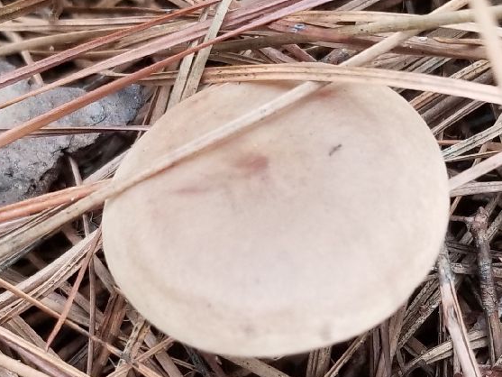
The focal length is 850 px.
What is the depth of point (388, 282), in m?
0.109
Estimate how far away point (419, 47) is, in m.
0.143
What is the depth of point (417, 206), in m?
0.113
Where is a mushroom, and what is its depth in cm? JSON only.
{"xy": [280, 220], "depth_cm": 11.2}
